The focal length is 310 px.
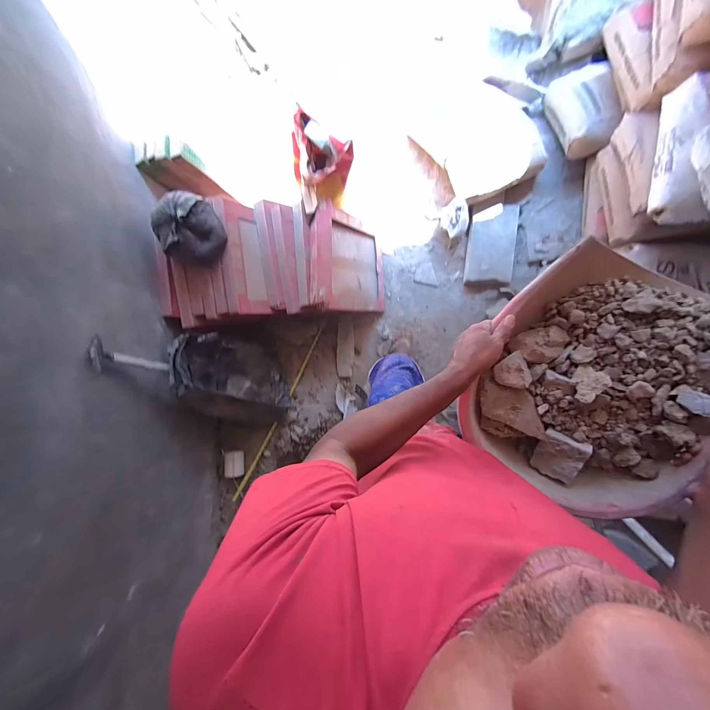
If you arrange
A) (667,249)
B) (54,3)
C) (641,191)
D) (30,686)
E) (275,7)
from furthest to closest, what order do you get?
(275,7), (54,3), (667,249), (641,191), (30,686)

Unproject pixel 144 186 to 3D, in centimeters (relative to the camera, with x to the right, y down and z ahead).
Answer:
(-74.4, -59.8, 108.8)

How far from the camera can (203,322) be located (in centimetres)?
116.1

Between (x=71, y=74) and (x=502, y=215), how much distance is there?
1.530 metres

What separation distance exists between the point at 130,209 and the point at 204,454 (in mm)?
1000

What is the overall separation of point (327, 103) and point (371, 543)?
6.279 feet

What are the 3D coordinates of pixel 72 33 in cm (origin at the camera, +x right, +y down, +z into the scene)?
(-113.2, -128.8, 123.1)

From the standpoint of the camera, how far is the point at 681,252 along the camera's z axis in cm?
112.8

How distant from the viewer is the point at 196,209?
0.999 metres

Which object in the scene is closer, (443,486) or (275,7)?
(443,486)

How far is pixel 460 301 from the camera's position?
145.5 cm

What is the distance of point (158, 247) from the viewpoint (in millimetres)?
1115

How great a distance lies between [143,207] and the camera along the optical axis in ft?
3.530

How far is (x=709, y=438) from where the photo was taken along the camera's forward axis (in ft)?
1.590

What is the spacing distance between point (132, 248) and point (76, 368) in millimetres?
436

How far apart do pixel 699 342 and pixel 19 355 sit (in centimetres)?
133.6

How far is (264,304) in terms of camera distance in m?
1.208

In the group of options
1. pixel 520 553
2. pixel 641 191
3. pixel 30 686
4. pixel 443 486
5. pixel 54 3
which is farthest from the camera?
pixel 54 3

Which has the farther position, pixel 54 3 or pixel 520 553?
pixel 54 3

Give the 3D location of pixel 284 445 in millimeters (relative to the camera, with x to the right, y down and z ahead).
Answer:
(-324, 417, 1413)

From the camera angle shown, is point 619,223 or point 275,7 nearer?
point 619,223

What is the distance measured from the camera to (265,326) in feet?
4.351

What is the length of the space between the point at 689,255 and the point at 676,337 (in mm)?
1009
